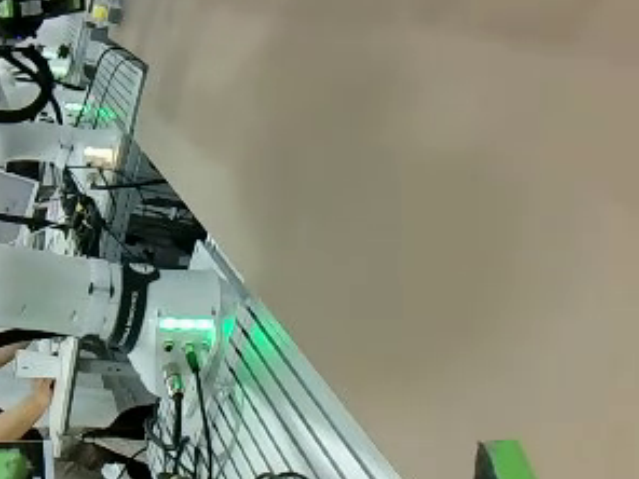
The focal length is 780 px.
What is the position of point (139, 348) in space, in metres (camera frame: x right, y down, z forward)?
(-0.254, 0.154, 1.080)

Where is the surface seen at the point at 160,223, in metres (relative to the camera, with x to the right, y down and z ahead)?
(-0.469, -0.049, 2.284)

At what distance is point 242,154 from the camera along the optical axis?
0.720 m

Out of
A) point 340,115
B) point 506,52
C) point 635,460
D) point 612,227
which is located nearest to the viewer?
point 635,460

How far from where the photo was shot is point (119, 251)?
213.7 centimetres

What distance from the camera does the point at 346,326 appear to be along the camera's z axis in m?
0.495

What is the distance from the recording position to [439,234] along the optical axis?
16.57 inches

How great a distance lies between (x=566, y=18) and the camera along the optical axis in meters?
0.354

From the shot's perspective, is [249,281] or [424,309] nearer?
[424,309]

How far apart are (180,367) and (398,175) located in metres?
0.681

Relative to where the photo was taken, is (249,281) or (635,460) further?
(249,281)

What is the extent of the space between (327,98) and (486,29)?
191mm

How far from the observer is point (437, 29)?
1.494ft

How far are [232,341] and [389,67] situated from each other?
0.617 metres

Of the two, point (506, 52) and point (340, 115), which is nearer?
point (506, 52)

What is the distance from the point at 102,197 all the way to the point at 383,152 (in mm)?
1797

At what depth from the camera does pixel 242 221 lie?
691mm

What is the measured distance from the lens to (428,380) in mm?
405

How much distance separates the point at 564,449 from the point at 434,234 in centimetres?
15.3

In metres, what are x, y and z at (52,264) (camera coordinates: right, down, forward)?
(-0.356, 0.032, 1.006)

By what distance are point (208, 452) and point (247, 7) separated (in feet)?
1.983

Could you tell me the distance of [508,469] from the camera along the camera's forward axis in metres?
0.122

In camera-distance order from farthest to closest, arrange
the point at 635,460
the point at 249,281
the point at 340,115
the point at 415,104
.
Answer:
1. the point at 249,281
2. the point at 340,115
3. the point at 415,104
4. the point at 635,460
